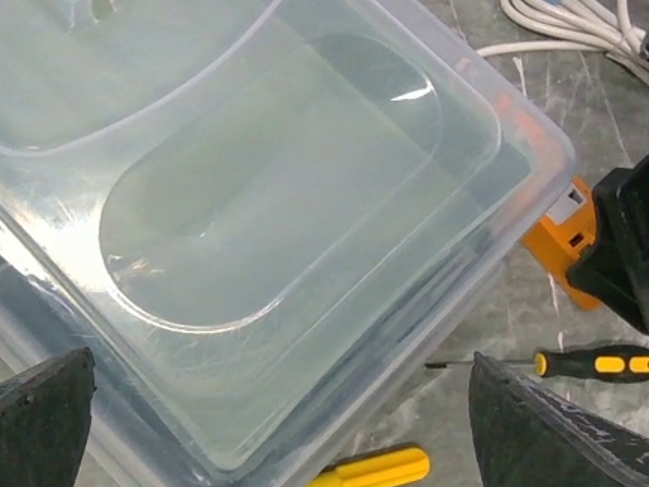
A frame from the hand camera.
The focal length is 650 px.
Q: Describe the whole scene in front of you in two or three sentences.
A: A large translucent plastic container takes up most of the view, resting on a scratched grey surface. To its right are a coiled white cable, an orange item partly hidden by something black, and a black and yellow screwdriver, while a yellow handle pokes out near the bottom. Dark gripper fingers show at the lower left and lower right.
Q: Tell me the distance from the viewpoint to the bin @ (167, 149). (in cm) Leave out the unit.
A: 21.0
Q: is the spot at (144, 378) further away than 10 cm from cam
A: yep
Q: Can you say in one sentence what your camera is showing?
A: A clear plastic container sits on a scuffed grey surface, with tools, a white cable and an orange object around it.
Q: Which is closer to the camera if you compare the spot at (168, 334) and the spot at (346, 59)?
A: spot at (168, 334)
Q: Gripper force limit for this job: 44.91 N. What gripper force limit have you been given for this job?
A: 44.91 N
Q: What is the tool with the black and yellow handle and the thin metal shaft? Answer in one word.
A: Screwdriver
